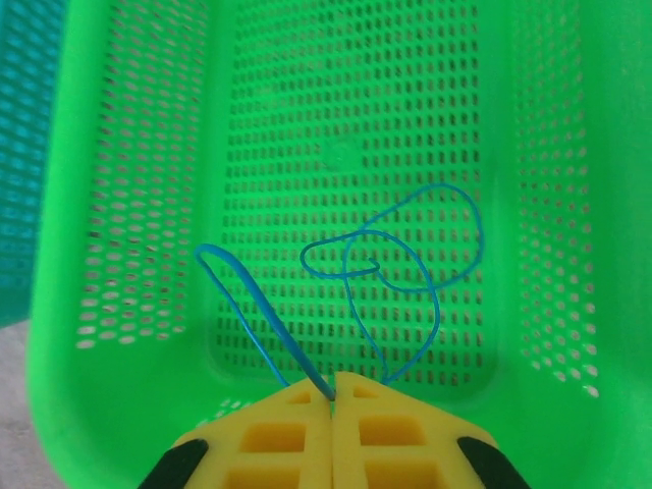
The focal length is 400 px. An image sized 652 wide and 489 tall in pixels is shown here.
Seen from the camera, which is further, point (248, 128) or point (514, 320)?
point (248, 128)

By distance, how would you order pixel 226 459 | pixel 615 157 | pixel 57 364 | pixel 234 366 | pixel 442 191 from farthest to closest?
pixel 234 366
pixel 442 191
pixel 57 364
pixel 615 157
pixel 226 459

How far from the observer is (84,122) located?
0.21 metres

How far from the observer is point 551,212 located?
17.1 cm

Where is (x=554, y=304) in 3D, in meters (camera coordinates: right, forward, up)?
(0.095, 0.165, -0.025)

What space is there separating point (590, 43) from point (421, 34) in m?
0.13

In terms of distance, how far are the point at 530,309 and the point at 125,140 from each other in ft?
0.78

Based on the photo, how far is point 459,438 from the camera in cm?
6.3

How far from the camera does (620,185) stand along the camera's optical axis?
4.98 inches

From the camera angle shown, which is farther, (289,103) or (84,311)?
(289,103)

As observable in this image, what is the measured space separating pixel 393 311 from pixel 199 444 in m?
0.18

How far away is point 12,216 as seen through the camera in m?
0.24

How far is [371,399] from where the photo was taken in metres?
0.08

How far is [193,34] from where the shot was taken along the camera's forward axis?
274 millimetres

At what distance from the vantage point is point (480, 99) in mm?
234

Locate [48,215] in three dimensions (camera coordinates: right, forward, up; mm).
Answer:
(-140, 198, 15)

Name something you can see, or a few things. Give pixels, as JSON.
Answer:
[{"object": "blue cable", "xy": [279, 328]}]

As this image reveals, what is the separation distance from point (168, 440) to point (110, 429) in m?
0.03
